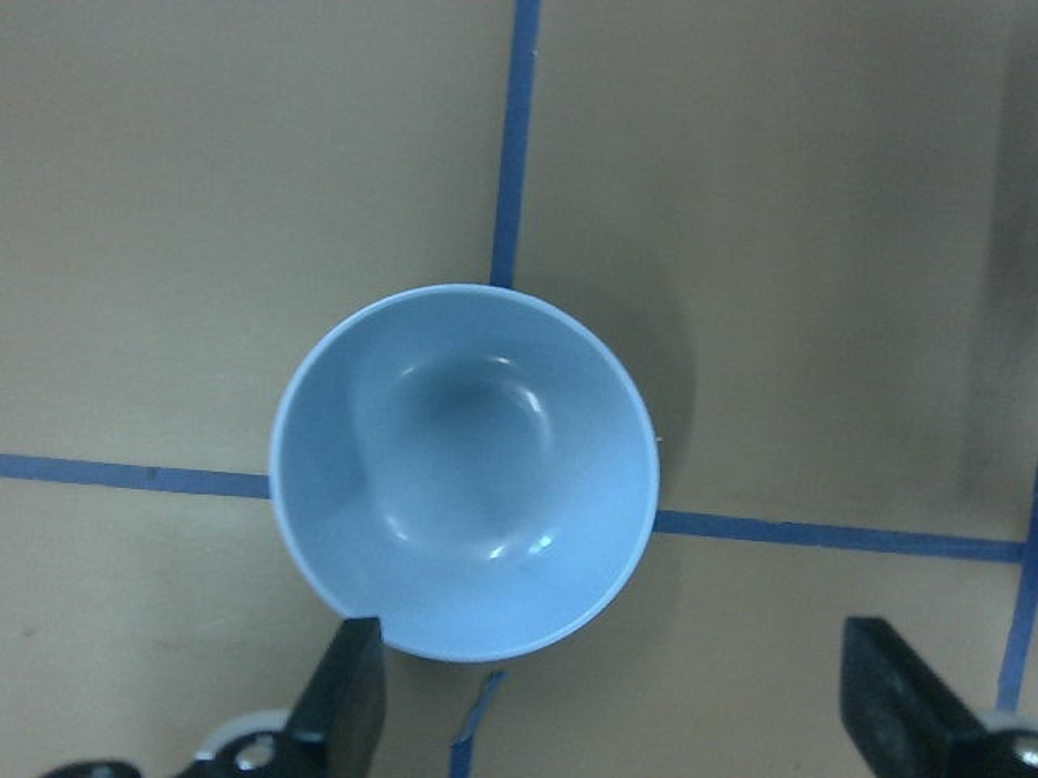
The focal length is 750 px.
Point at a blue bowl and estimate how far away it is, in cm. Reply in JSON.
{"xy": [466, 465], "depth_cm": 31.8}
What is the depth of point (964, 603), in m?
0.331
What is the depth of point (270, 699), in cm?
33.1
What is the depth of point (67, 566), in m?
0.321
